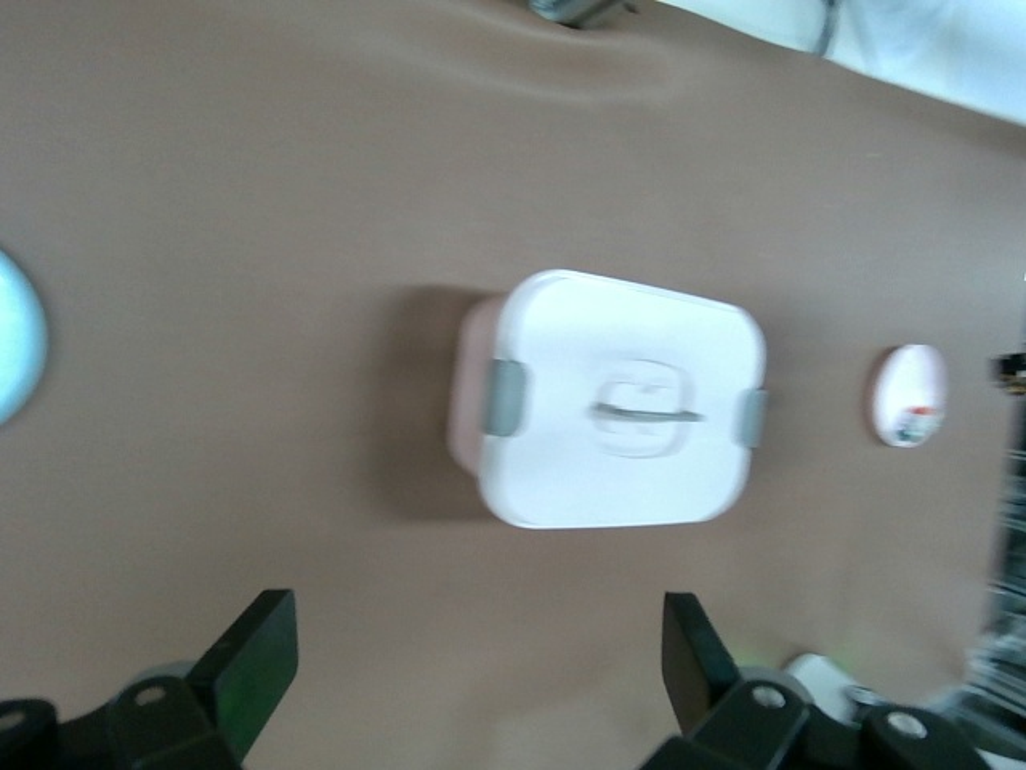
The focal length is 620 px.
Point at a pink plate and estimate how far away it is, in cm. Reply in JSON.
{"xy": [909, 393], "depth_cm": 109.5}
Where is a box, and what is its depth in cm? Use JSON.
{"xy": [618, 400], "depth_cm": 59.7}
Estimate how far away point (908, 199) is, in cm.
103.8
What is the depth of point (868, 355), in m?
1.044
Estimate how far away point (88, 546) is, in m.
0.531
